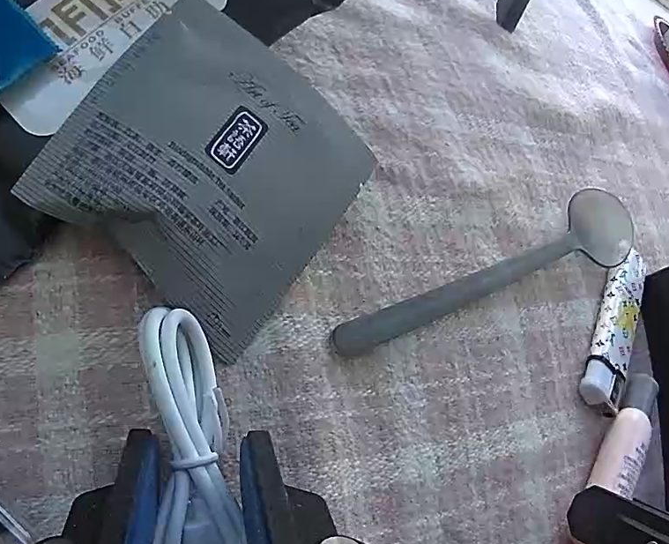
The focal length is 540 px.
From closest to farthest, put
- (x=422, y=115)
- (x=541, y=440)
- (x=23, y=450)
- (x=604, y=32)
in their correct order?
(x=23, y=450) → (x=541, y=440) → (x=422, y=115) → (x=604, y=32)

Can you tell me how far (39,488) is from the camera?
0.335 feet

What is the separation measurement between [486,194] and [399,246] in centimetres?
5.0

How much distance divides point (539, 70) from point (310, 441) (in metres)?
0.227

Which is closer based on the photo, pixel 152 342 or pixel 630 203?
pixel 152 342

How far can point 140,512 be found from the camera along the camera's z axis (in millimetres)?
82

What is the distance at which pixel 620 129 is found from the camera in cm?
28.2

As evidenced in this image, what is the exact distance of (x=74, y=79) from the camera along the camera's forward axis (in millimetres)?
120

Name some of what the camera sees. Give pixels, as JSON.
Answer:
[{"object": "coiled white cable", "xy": [179, 359]}]

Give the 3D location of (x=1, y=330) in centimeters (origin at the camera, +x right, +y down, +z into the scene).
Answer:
(-7.8, 1.3, 11.0)

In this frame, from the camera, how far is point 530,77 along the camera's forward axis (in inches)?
9.84

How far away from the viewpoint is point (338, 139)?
0.149 m

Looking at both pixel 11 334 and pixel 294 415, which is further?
pixel 294 415

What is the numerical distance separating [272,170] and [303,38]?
0.081 m

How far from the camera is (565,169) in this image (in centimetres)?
23.5

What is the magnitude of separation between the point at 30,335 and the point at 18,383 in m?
0.012

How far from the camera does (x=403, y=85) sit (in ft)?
0.659

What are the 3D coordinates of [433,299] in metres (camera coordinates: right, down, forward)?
(0.031, 0.008, 0.166)
